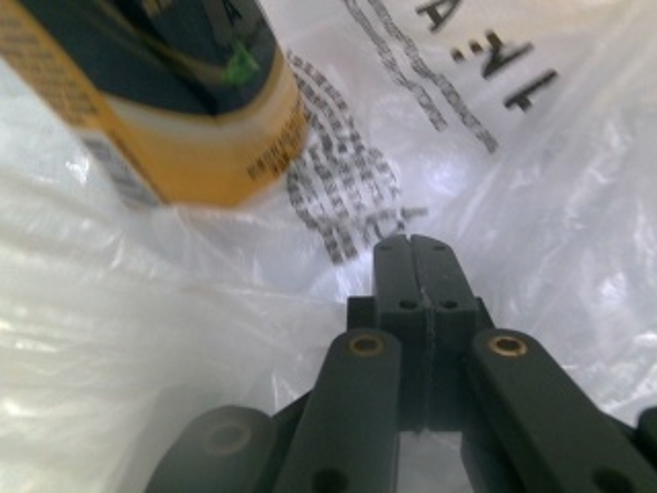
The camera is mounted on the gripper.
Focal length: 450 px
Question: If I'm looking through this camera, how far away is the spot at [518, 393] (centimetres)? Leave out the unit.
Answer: 6

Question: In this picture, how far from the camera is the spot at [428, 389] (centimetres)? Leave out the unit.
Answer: 8

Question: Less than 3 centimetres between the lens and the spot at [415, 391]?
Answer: no

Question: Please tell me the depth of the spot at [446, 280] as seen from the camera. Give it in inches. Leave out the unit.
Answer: 3

